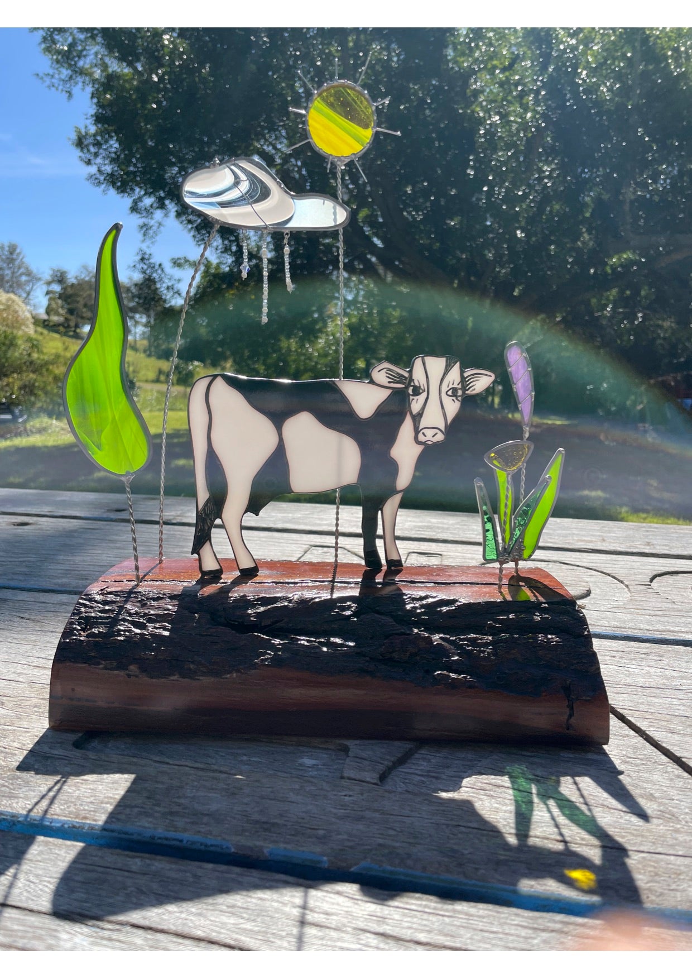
bigger (the twisted wire rod @ <171, 384> or the metal wire stem @ <341, 377>)	the metal wire stem
the wooden log base maximum length	26.0 cm
deeper object, the wooden log base vs the twisted wire rod @ <171, 384>	the twisted wire rod
